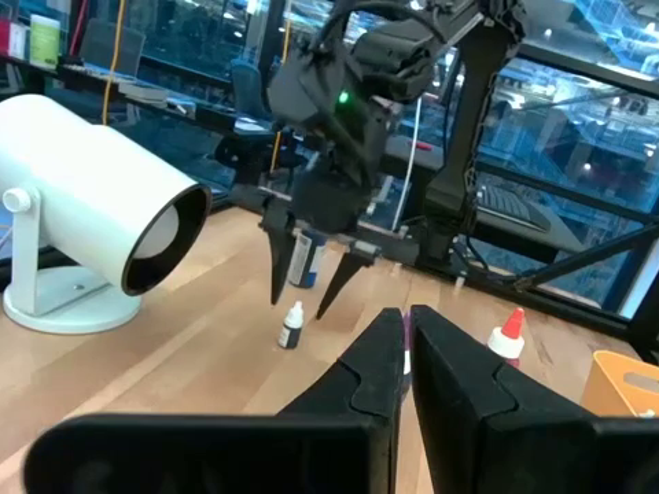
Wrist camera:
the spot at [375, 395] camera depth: 6.2 cm
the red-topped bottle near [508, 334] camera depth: 35.8 cm
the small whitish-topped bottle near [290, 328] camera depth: 43.3 cm
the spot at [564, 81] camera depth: 253.7 cm
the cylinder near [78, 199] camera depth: 33.1 cm
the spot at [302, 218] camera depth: 38.4 cm
